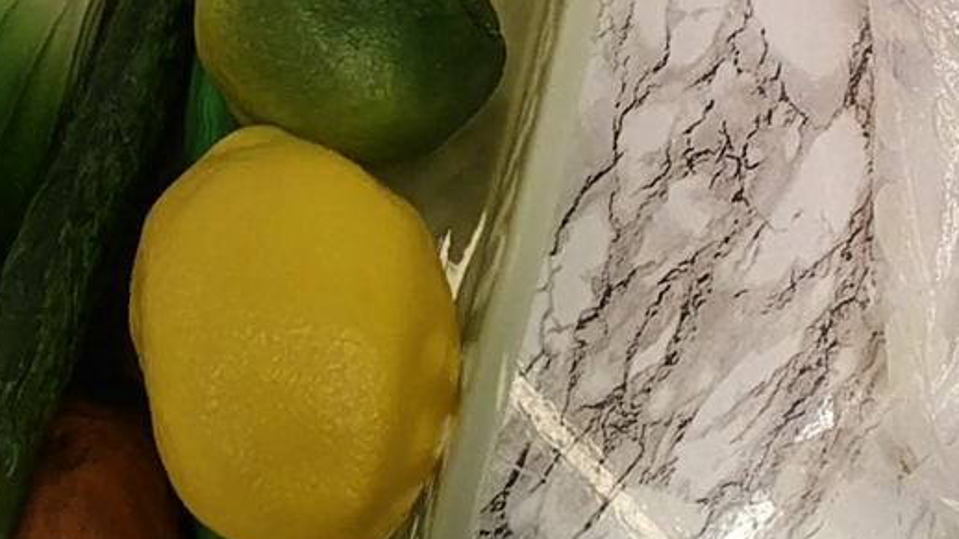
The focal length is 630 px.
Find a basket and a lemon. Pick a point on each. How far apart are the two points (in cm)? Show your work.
Basket: pixel (484, 193), depth ≈ 17.0 cm
Lemon: pixel (295, 317), depth ≈ 9.5 cm
Difference in the image plane ≈ 4.7 cm
Depth difference = 17.0 - 9.5 = 7.5 cm
Total distance = √(difference in the image plane² + depth difference²) = √(4.7² + 7.5²) = 8.9 cm
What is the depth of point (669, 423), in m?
0.17
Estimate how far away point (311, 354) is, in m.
0.09
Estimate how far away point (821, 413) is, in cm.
16.3
